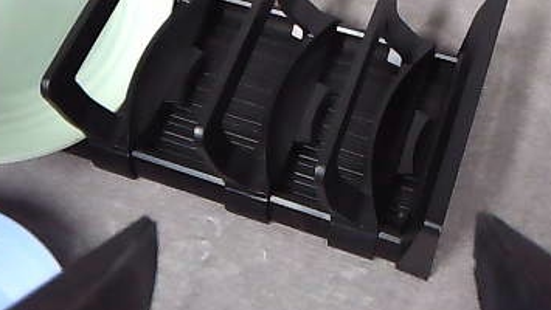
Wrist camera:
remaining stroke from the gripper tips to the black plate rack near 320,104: 23 cm
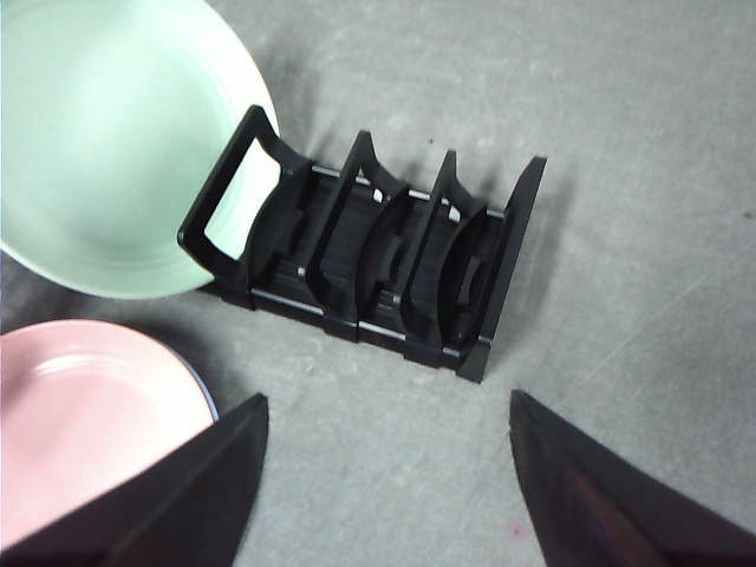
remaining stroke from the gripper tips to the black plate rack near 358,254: 21 cm
